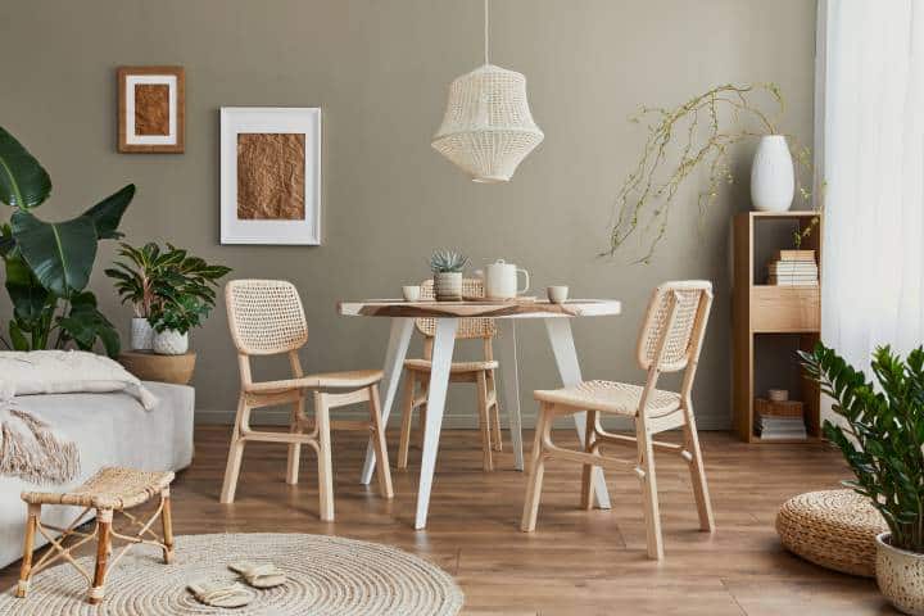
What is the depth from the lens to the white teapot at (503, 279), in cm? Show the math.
Opposite edges: (483, 279), (530, 279)
Actual span across the view ≈ 17.1 cm
Span in the image = 530 - 483 = 47 px
Focal length ≈ 860 px
Distance = focal length · actual span / span in the image = 860 · 17.1 / 47 = 312.9 cm
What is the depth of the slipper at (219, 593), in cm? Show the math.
Opposite edges: (186, 591), (253, 592)
Actual span across the view ≈ 16.3 cm
Span in the image = √((253 - 186)² + (592 - 591)²) = 67 px
Distance = focal length · actual span / span in the image = 860 · 16.3 / 67 = 209.2 cm
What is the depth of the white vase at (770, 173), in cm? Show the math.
Opposite edges: (773, 134), (772, 212)
Actual span across the view ≈ 38.6 cm
Span in the image = √((773 - 772)² + (212 - 134)²) = 78 px
Distance = focal length · actual span / span in the image = 860 · 38.6 / 78 = 425.6 cm
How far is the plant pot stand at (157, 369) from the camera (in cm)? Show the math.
Opposite edges: (119, 362), (196, 363)
Actual span across the view ≈ 35.3 cm
Span in the image = √((196 - 119)² + (363 - 362)²) = 77 px
Distance = focal length · actual span / span in the image = 860 · 35.3 / 77 = 394.3 cm
